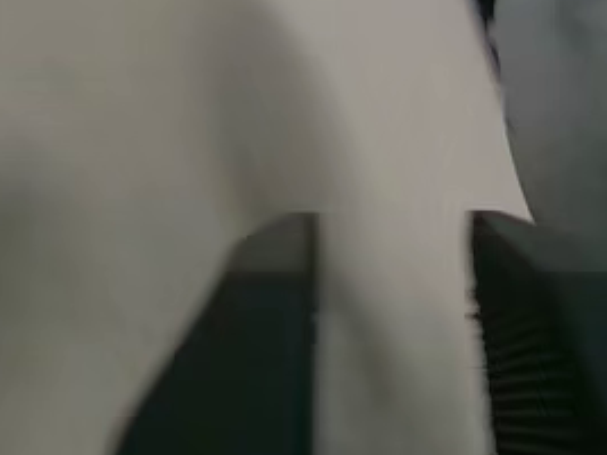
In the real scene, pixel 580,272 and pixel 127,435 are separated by 4 cm, point to point.
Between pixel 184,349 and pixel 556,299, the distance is 3 cm.
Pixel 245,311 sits 8 cm from the camera.
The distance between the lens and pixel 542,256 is 8 cm.
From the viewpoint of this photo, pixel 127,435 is 7 cm away.
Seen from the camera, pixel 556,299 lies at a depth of 7 cm.
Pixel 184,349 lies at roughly 7 cm from the camera.
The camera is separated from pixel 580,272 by 8 cm.
